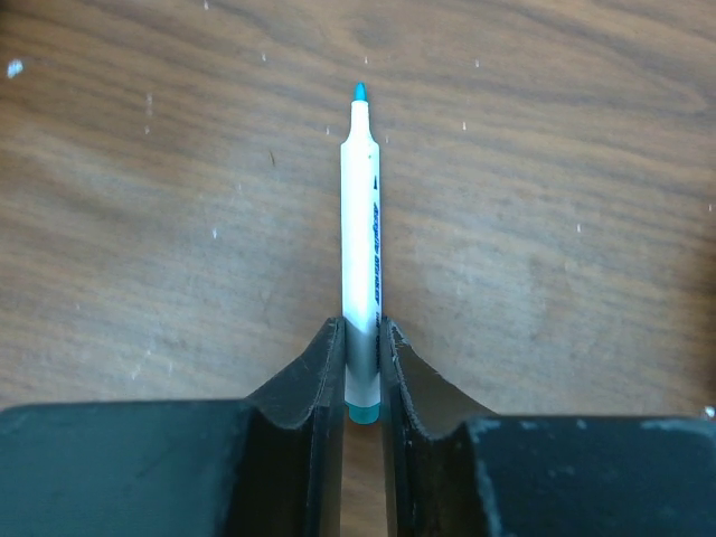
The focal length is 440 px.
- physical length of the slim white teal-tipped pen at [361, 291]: 113 millimetres.
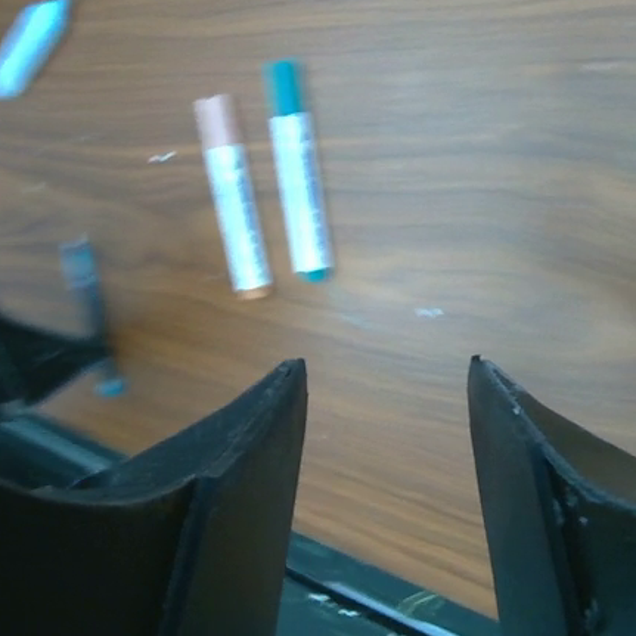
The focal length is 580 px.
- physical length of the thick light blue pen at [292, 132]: 122 millimetres.
